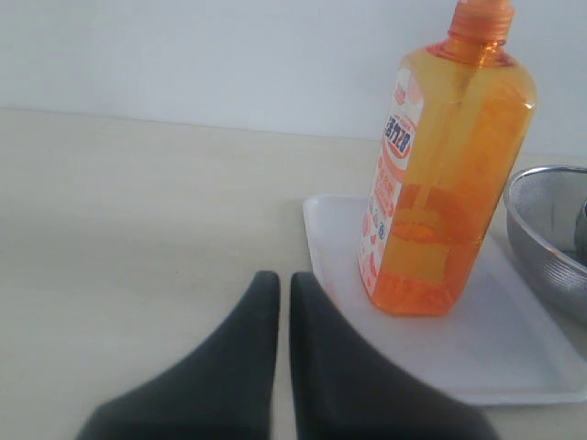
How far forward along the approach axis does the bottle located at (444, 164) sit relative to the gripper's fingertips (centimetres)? Roughly 17.9 cm ahead of the tips.
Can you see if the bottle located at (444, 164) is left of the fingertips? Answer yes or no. no
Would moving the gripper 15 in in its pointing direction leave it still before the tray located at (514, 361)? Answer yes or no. no
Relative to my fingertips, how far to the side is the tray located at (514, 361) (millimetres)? Roughly 164 mm right for the tray located at (514, 361).
